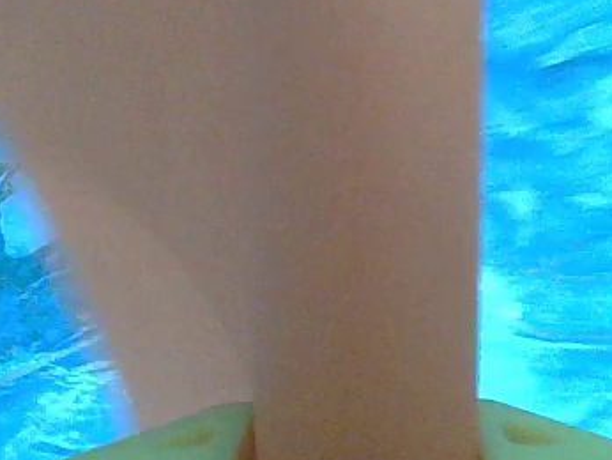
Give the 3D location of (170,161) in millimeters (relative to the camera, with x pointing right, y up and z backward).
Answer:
(-27, 14, -142)

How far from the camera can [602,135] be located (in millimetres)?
163

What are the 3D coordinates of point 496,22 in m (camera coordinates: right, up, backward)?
(0.042, 0.045, -0.147)

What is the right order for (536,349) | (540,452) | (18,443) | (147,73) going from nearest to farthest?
(540,452) < (147,73) < (18,443) < (536,349)

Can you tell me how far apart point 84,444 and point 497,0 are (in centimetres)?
13.4

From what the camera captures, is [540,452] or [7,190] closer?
[540,452]

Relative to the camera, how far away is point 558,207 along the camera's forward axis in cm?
16.7

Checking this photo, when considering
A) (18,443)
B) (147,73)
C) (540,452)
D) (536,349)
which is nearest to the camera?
(540,452)

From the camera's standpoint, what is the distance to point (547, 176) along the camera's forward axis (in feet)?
0.535

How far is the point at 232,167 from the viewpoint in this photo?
0.145 metres

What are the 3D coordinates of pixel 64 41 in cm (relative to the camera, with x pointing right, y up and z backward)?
(-4.5, 3.5, -13.0)

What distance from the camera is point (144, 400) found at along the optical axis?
16.0cm

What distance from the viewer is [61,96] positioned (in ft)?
0.438

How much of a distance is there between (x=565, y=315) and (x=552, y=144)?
0.047 m

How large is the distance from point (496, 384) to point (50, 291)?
11.1 centimetres

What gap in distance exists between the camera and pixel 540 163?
0.162 m

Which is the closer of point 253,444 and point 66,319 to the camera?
point 253,444

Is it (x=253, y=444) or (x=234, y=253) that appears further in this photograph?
(x=234, y=253)

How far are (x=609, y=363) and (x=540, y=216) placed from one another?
0.052 meters

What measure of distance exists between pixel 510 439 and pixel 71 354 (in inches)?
4.09

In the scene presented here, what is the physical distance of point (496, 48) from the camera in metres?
0.149

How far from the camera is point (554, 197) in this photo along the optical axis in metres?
0.166

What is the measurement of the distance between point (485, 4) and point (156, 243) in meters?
0.087
